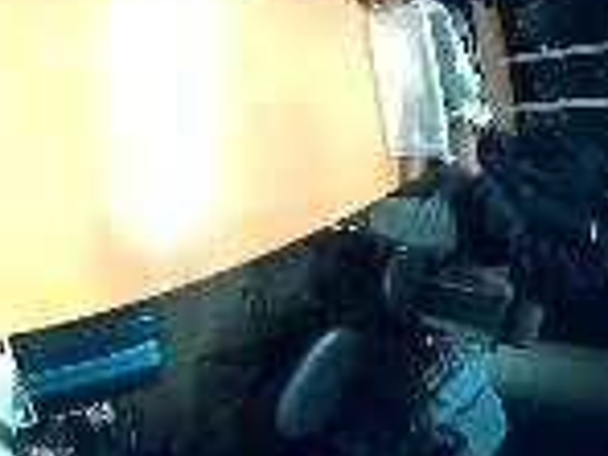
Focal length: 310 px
**What's the depth of the point at (47, 236) in this frame, in mm? A rough figure will do. Return JSON.**
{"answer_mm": 296}

**Which one's further back, the point at (355, 347) or the point at (404, 293)? Return JSON.**
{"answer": "point at (404, 293)"}

**In this image, which is closer: the point at (252, 343) or the point at (322, 51)? Return JSON.**
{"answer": "point at (322, 51)"}

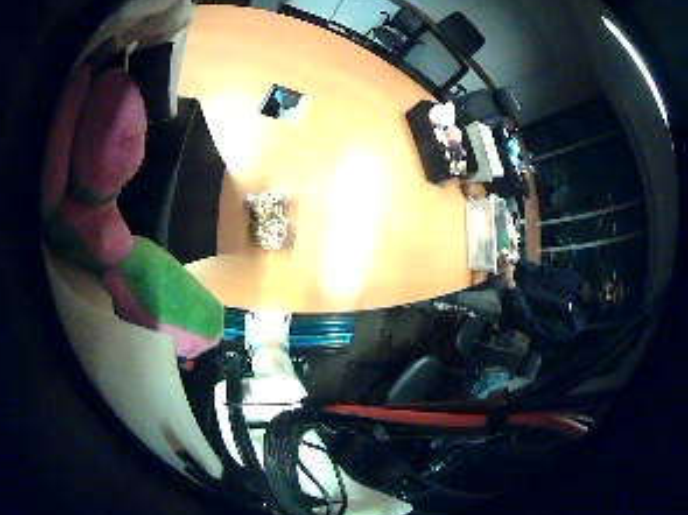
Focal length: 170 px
**What's the depth of the point at (369, 73) in this frame, in mm? A rough figure will do. Return JSON.**
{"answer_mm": 548}

**Which one's further back, the point at (367, 117) or the point at (204, 140)? Return JSON.**
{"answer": "point at (367, 117)"}

**In this image, which is closer: the point at (288, 173) or the point at (360, 360)? Return JSON.**
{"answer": "point at (288, 173)"}

